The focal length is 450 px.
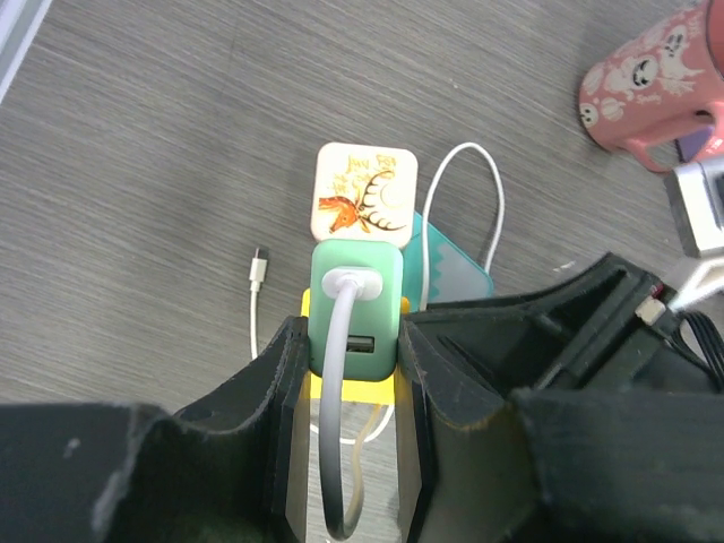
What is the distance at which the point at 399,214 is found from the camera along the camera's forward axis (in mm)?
245

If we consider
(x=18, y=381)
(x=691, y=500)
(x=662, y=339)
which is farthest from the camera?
(x=18, y=381)

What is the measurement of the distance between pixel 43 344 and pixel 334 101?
25.9 cm

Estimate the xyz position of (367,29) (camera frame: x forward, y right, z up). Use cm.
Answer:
(34.3, 0.3, 18.9)

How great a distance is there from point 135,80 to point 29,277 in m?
0.148

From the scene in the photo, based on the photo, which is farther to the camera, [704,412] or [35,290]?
[35,290]

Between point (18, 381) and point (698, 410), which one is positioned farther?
point (18, 381)

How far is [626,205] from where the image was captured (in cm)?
39.3

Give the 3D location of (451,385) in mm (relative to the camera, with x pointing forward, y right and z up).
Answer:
(89, 18, -22)

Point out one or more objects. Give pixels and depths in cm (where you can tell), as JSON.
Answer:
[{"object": "yellow cube socket", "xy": [345, 391]}, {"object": "mint-green charger", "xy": [356, 317], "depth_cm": 12.6}]

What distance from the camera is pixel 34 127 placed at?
28.6 centimetres

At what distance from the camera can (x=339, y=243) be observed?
0.128 metres

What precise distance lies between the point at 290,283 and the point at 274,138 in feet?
0.348

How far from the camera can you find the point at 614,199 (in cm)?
39.1

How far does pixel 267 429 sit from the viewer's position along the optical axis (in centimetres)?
7.1

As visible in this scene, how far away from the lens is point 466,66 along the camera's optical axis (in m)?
0.361

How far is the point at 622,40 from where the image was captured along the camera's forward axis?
399 millimetres

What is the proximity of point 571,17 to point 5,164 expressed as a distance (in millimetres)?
455
